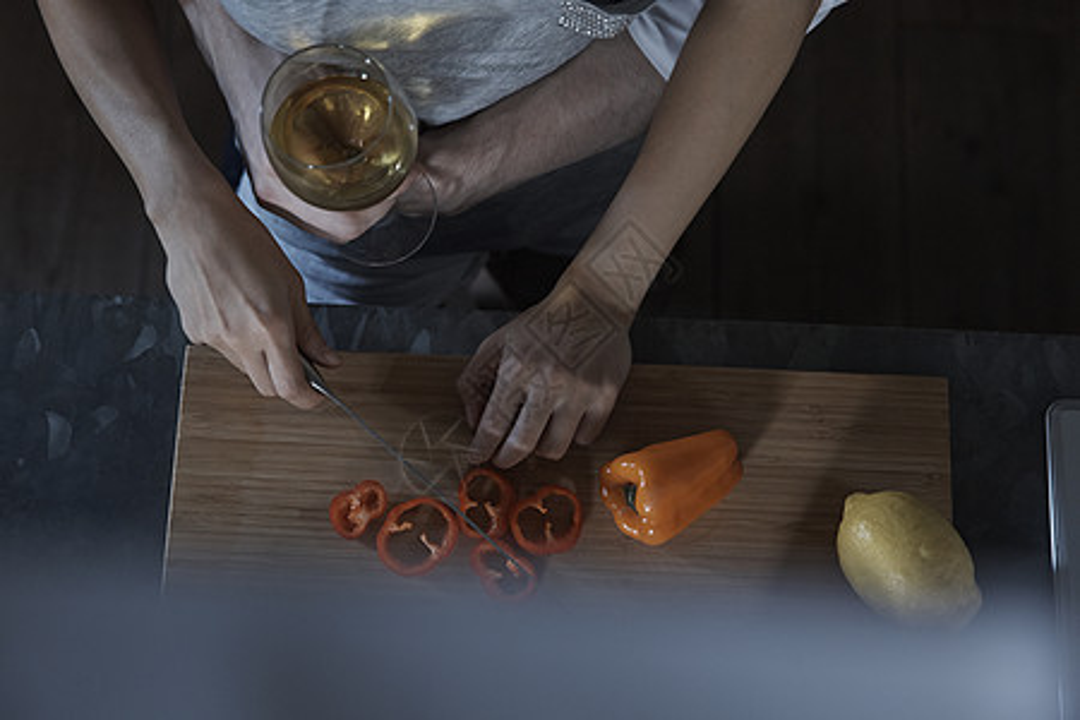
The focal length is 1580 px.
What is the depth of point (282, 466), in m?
0.869
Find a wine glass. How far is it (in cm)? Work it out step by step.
Pixel: (346, 145)
Endpoints: (298, 51), (406, 258)
Span in pixels = sqrt((406 - 298)^2 + (258 - 51)^2) = 233 px
Actual span ≈ 11.9 cm
Distance from the camera = focal length * actual span / span in pixels = 1580 * 11.9 / 233 = 80.7 cm
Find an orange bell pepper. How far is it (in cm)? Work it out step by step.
Pixel: (670, 483)
Endpoints: (613, 512), (738, 450)
Span in pixels = sqrt((738 - 613)^2 + (512 - 450)^2) = 140 px
Actual span ≈ 7.5 cm
Distance from the camera = focal length * actual span / span in pixels = 1580 * 7.5 / 140 = 84.6 cm
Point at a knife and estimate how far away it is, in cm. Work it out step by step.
Pixel: (397, 454)
Endpoints: (301, 361), (524, 570)
Span in pixels = sqrt((524 - 301)^2 + (570 - 361)^2) = 306 px
Actual span ≈ 16.2 cm
Distance from the camera = focal length * actual span / span in pixels = 1580 * 16.2 / 306 = 83.6 cm
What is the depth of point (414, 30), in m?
0.841
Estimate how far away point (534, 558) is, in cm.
86.4
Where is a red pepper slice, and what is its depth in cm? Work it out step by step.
Pixel: (416, 536)
Endpoints: (385, 562), (450, 510)
Span in pixels = sqrt((450 - 385)^2 + (562 - 510)^2) = 83 px
Actual span ≈ 4.6 cm
Distance from the camera = focal length * actual span / span in pixels = 1580 * 4.6 / 83 = 87.6 cm
